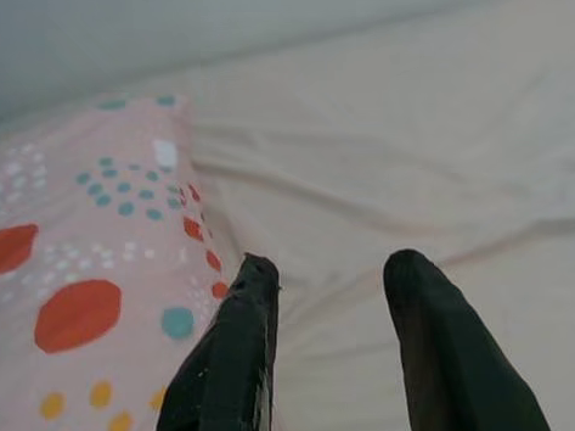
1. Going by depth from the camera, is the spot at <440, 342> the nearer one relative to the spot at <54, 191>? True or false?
True.
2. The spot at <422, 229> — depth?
44.1 centimeters.
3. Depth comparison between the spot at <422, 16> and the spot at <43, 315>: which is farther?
The spot at <422, 16>.
